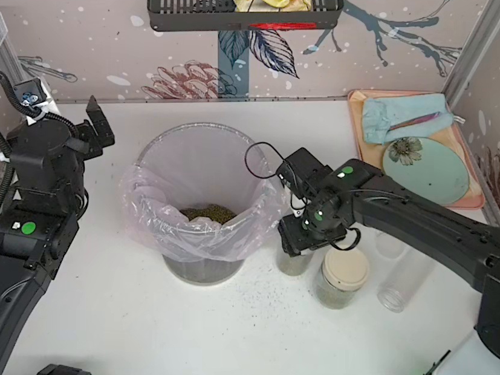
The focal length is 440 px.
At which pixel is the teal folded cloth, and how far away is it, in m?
(388, 117), 1.185 m
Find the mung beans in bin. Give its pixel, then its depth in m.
(214, 212), 0.997 m
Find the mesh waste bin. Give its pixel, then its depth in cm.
(189, 273), 86.0 cm
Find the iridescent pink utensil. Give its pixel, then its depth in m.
(410, 121), 1.204 m
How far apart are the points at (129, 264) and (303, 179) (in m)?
0.443
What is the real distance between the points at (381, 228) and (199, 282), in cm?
42.9
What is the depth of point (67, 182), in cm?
53.3
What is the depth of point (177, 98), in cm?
128.2
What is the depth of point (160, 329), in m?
0.848
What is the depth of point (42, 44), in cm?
113.8
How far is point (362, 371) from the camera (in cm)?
80.4
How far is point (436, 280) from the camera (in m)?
0.899
